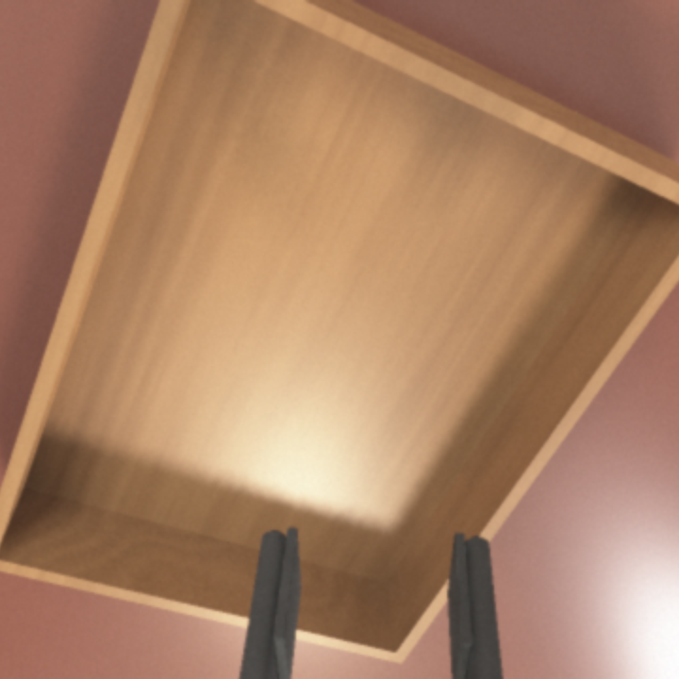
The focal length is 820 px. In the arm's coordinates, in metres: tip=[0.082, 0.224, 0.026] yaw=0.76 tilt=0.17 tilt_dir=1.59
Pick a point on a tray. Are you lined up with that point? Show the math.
Tray: pixel (329, 319)
Going straight down, the gripper lands at: (354, 384)
Gap right in the picture ≈ -0.005 m
Gap up in the picture ≈ 0.018 m
Picture right, in the arm's axes = (cos(yaw), sin(yaw)) = (cos(0.76), sin(0.76)) = (0.725, 0.689)
Picture up, in the arm's axes = (-sin(yaw), cos(yaw)) = (-0.689, 0.725)
Move = gap right × picture right + gap up × picture up = -0.005 × (0.725, 0.689) + 0.018 × (-0.689, 0.725) = (-0.016, 0.010) m
Target = tip + move = (0.082, 0.224) + (-0.016, 0.010) = (0.066, 0.234) m
Distance to move = √((-0.016)² + 0.010²) = 0.019 m
Lined up (within 0.02 m)? 0.019 < 0.02, so yes
